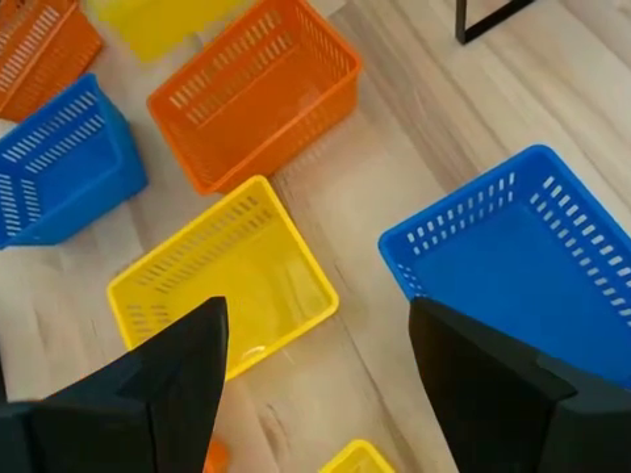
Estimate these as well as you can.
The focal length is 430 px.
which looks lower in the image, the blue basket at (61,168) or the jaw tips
the jaw tips
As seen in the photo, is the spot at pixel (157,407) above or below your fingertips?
below
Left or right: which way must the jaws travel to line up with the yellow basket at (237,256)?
left
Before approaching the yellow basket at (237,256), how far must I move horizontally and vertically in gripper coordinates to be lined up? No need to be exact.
left: 5 cm, down: 8 cm
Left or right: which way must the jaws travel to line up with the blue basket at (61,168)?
left
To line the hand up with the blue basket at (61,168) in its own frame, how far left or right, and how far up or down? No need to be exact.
left: 25 cm, down: 3 cm
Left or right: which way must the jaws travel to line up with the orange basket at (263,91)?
left
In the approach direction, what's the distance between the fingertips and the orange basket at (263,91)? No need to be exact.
approx. 32 cm
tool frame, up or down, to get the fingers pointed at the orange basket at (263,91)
up
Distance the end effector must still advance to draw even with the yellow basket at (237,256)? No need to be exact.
approx. 23 cm
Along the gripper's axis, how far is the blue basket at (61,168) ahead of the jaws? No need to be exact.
approx. 36 cm
